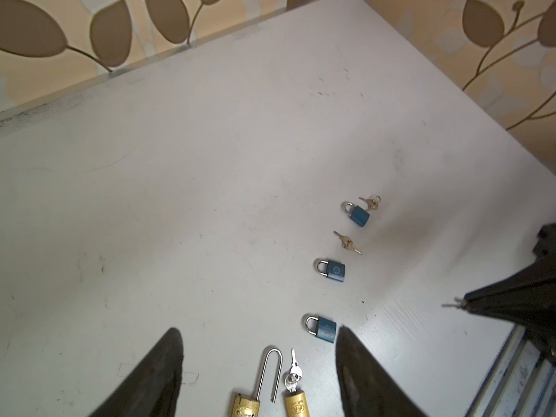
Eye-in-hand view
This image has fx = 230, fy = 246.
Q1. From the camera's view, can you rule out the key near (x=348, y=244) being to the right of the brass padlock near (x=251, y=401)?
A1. no

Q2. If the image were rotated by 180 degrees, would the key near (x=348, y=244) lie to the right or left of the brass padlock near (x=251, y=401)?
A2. left

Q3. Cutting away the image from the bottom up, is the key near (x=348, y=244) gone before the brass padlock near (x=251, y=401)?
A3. no

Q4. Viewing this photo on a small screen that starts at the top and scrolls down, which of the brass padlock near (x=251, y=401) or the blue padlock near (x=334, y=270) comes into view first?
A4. the blue padlock

